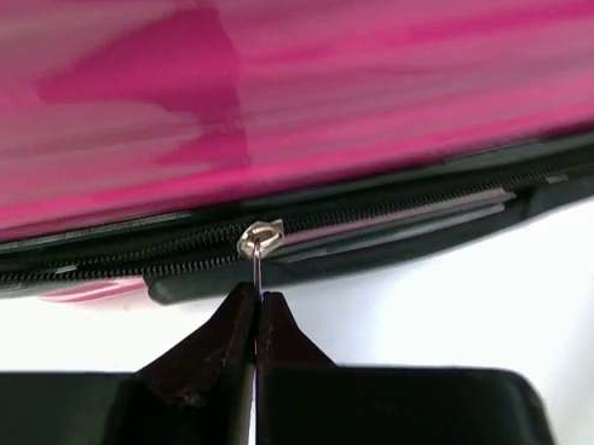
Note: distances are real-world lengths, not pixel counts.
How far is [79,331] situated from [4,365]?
3.8 centimetres

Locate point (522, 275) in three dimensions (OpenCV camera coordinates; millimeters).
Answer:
(136, 32, 290)

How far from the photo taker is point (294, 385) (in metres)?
0.03

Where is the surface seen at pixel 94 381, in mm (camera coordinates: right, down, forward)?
(-15, 12, 34)

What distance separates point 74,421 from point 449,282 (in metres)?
0.27

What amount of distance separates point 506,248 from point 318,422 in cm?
29.0

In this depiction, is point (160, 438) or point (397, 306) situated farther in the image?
point (397, 306)

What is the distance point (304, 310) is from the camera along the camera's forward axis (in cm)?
26.0

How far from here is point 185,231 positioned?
14.9 cm

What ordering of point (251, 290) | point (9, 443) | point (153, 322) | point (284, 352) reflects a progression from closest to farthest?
1. point (9, 443)
2. point (284, 352)
3. point (251, 290)
4. point (153, 322)

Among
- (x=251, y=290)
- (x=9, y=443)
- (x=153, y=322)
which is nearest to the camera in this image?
(x=9, y=443)

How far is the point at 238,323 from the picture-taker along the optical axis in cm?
10.8

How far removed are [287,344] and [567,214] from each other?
27.6 cm

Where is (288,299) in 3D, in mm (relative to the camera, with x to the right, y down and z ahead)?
(-5, 42, 260)

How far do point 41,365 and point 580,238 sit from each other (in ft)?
1.05

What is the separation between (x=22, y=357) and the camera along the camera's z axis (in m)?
0.23

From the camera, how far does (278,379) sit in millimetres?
34

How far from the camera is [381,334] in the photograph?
0.26 metres

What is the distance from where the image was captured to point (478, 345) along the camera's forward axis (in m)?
0.27

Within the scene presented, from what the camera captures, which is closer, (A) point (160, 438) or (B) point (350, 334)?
(A) point (160, 438)

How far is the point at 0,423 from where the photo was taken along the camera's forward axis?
0.03 m

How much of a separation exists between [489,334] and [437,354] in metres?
0.04

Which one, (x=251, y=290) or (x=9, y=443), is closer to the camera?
(x=9, y=443)
